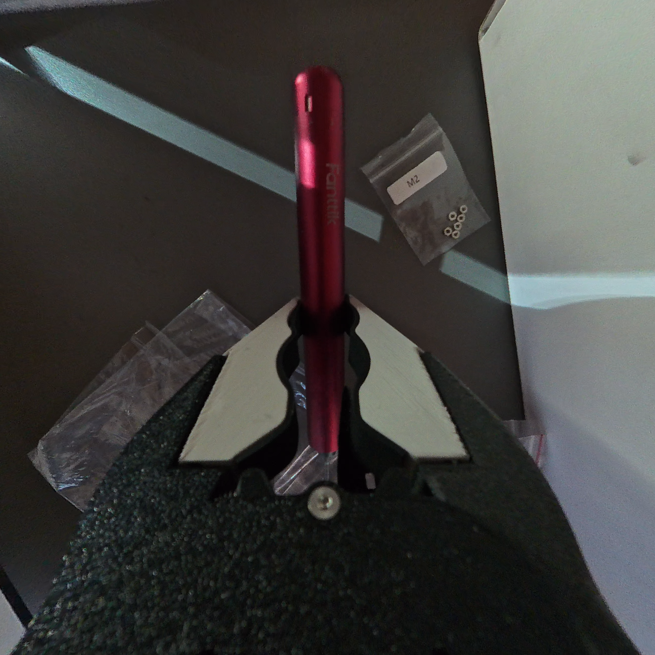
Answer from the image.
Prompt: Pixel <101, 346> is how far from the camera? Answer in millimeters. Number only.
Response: 165

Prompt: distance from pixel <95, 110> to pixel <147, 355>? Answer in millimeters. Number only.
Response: 132

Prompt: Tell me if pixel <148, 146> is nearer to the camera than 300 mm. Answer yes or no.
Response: yes

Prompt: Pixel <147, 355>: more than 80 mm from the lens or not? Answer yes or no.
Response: yes

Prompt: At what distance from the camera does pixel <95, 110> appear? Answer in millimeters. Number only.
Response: 142

